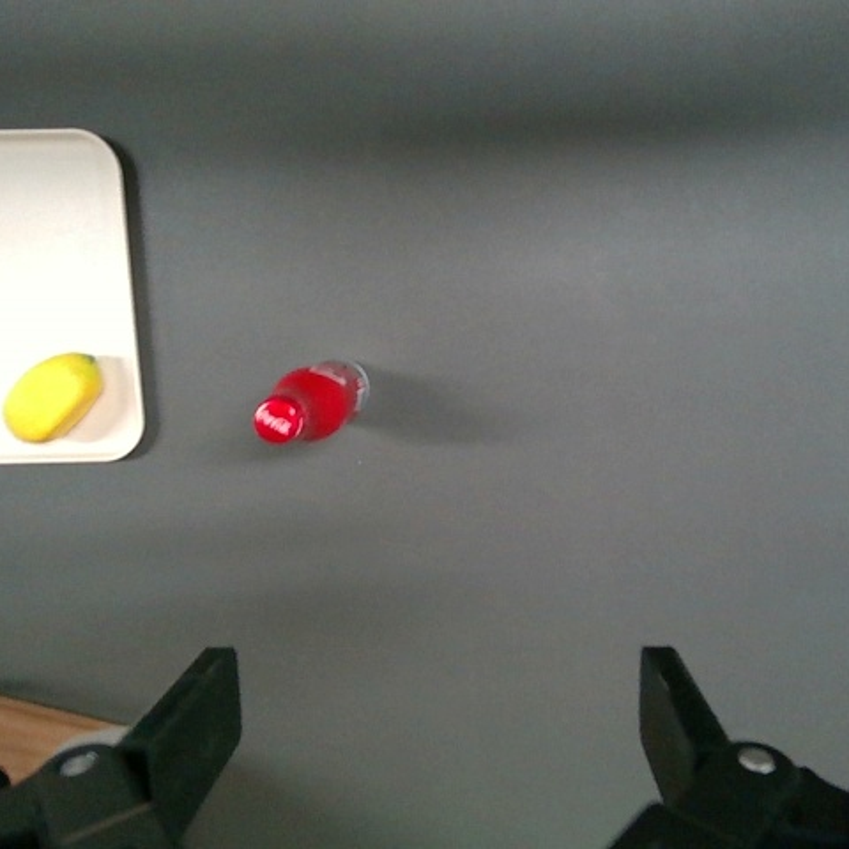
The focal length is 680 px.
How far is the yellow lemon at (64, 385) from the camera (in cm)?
50.7
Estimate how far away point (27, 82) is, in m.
0.535
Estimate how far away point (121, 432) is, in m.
0.574
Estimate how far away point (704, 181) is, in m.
0.557
